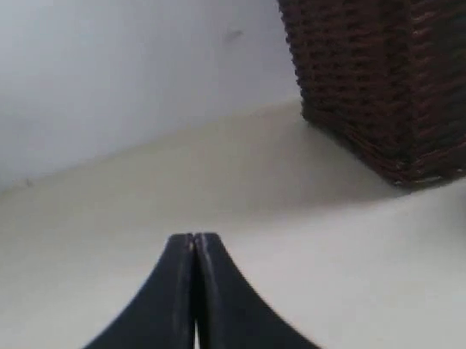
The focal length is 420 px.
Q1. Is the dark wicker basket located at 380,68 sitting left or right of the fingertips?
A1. Right

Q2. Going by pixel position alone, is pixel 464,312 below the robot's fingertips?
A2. Yes

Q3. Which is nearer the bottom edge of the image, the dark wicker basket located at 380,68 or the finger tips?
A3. The finger tips

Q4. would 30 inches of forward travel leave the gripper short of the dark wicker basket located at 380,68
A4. No

